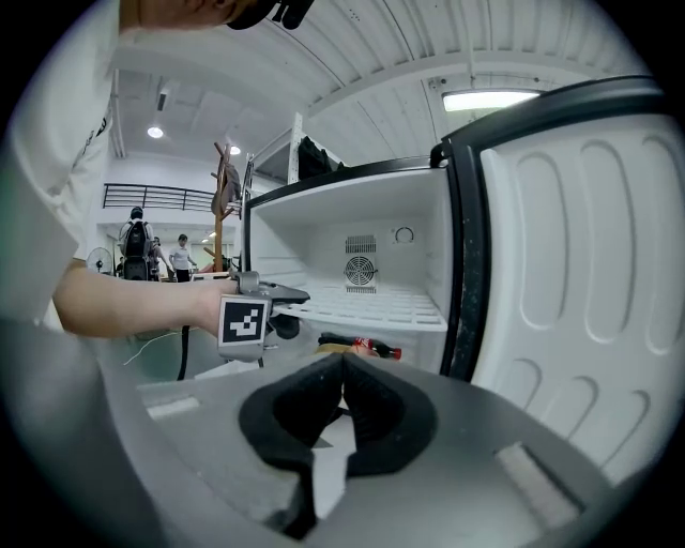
Could you figure out which of point (391, 287) and point (234, 286) is farther away?

point (391, 287)

In this image, which is closer: point (230, 328) or point (285, 191)?

point (230, 328)

Which one is closer to the lens, point (473, 169) or point (376, 365), in this image?

point (376, 365)

Based on this photo, what's the distance between point (473, 169) and point (285, 191), in mm? Digits only.

295

Point (278, 152) — depth, in mm? Digits only.

895

